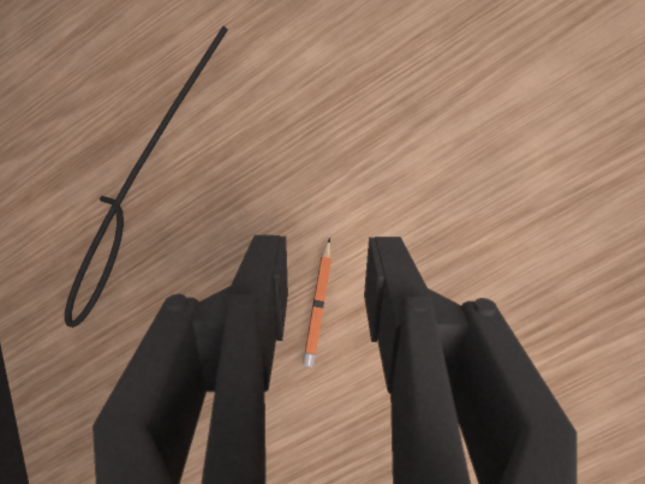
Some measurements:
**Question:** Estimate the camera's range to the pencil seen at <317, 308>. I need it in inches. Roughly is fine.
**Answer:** 13 inches

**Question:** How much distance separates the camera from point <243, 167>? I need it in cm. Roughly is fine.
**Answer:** 38 centimeters

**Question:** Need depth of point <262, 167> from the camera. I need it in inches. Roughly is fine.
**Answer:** 15 inches

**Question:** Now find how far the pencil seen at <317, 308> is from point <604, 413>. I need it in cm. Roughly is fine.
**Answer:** 21 centimeters

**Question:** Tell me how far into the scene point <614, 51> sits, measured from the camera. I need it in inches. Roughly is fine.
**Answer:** 12 inches

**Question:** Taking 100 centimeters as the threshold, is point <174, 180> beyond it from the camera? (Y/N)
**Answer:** N

